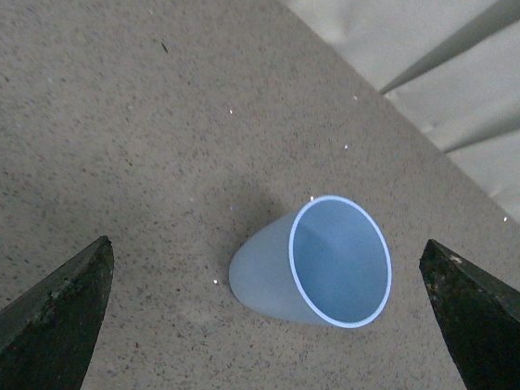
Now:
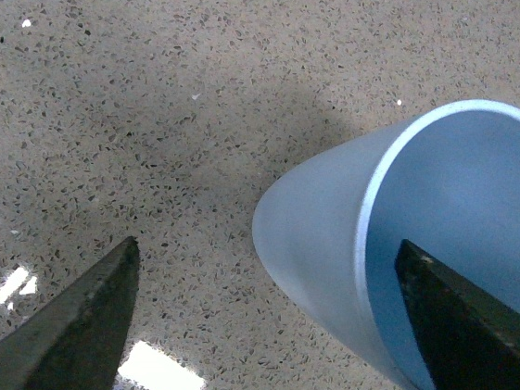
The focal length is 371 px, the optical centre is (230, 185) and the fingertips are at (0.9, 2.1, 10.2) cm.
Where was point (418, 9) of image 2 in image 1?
[317, 142]
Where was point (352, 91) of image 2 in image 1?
[283, 192]
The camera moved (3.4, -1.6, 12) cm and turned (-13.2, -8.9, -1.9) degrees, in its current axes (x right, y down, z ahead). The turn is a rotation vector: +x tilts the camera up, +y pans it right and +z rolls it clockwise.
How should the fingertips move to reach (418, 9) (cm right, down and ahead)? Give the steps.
Match in image 1: (317, 142)
Lens distortion: small
Without the rotation = (317, 142) rotated by (13.2, 8.9, 1.9) degrees = (391, 51)
Disparity in y = 51 − 9 = 42 px
Pixels from centre = 51 − 185 = -134 px
Depth = (focal length × move down − pixels from centre × move ahead) ÷ disparity = (371 × (-1.6) − (-134) × 12) ÷ 42 = (-593.6 − (-1608)) ÷ 42 = 1014.4 ÷ 42 = 24.2 cm
Right of the camera ≈ 12.4 cm
Down from the camera ≈ -11.6 cm
From the fingertips = (right, down, depth) − fingertips = (12.4, -11.6, 24.2) − (0.9, 2.1, 10.2) = (11.5, -13.7, 14.0) cm
Between the fingers? no
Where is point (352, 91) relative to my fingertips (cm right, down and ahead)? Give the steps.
Match in image 1: (283, 192)
Lens distortion: small
Without the rotation = (283, 192) rotated by (13.2, 8.9, 1.9) degrees = (347, 107)
Disparity in y = 107 − 91 = 16 px
Pixels from centre = 107 − 185 = -78 px
Depth = (focal length × move down − pixels from centre × move ahead) ÷ disparity = (371 × (-1.6) − (-78) × 12) ÷ 16 = (-593.6 − (-936)) ÷ 16 = 342.4 ÷ 16 = 21.4 cm
Right of the camera = (x − centre x) × depth ÷ focal length = (352 − 230) × 21.4 ÷ 371 = 7.0 cm
Down from the camera = (y − centre y) × depth ÷ focal length = (91 − 185) × 21.4 ÷ 371 = -5.4 cm
From the fingertips = (right, down, depth) − fingertips = (7.0, -5.4, 21.4) − (0.9, 2.1, 10.2) = (6.1, -7.5, 11.2) cm
Between the fingers? no
